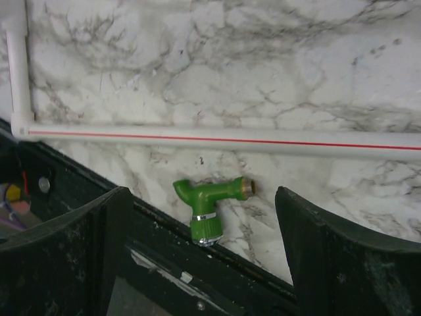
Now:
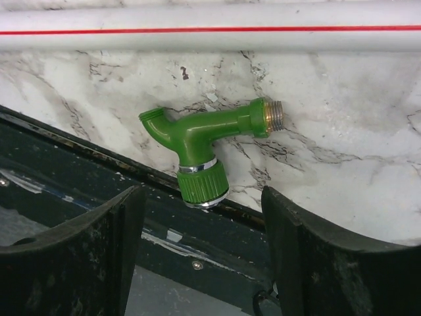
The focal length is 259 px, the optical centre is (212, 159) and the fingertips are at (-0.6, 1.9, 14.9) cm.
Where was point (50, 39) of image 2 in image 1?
[133, 139]
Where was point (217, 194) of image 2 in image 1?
[213, 235]
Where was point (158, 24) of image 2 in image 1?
[190, 135]
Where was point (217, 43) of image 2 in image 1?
[220, 146]
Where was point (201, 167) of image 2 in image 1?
[204, 217]
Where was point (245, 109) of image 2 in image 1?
[233, 182]
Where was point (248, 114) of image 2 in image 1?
[233, 185]
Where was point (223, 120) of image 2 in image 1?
[221, 188]
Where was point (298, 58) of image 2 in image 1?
[263, 156]
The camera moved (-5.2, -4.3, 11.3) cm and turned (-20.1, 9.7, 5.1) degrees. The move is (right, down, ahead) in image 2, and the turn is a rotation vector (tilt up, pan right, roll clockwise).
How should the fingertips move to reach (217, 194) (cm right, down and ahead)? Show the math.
Same point in image 1: (213, 235)
Lens distortion: small
With the camera's turn undone = (213, 235) rotated by (20.1, -9.7, -5.1) degrees = (172, 144)
Shift in y = 144 − 194 = -50 px
Pixels from centre = 144 − 159 = -15 px
Depth = (focal length × move down − pixels from centre × move ahead) ÷ shift = (259 × (-4.3) − (-15) × 11.3) ÷ (-50) = (-1113.7 − (-169.5)) ÷ (-50) = -944.2 ÷ (-50) = 18.9 cm
Right of the camera = (x − centre x) × depth ÷ focal length = (217 − 212) × 18.9 ÷ 259 = 0.4 cm
Down from the camera = (y − centre y) × depth ÷ focal length = (194 − 159) × 18.9 ÷ 259 = 2.6 cm
Offset = (right, down, depth) − fingertips = (0.4, 2.6, 18.9) − (-0.6, 1.9, 14.9) = (1.0, 0.7, 4.0) cm
Would the fingertips close on that exact spot? no
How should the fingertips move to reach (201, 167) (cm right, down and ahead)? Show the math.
Same point in image 1: (204, 217)
Lens distortion: small
With the camera's turn undone = (204, 217) rotated by (20.1, -9.7, -5.1) degrees = (161, 128)
Shift in x = 161 − 201 = -40 px
Pixels from centre = 161 − 212 = -51 px
Depth = (focal length × move right − pixels from centre × move ahead) ÷ shift = (259 × (-5.2) − (-51) × 11.3) ÷ (-40) = (-1346.8 − (-576.3)) ÷ (-40) = -770.5 ÷ (-40) = 19.3 cm
Right of the camera = (x − centre x) × depth ÷ focal length = (201 − 212) × 19.3 ÷ 259 = -0.8 cm
Down from the camera = (y − centre y) × depth ÷ focal length = (167 − 159) × 19.3 ÷ 259 = 0.6 cm
Offset = (right, down, depth) − fingertips = (-0.8, 0.6, 19.3) − (-0.6, 1.9, 14.9) = (-0.2, -1.3, 4.4) cm
Would the fingertips close on that exact spot? no
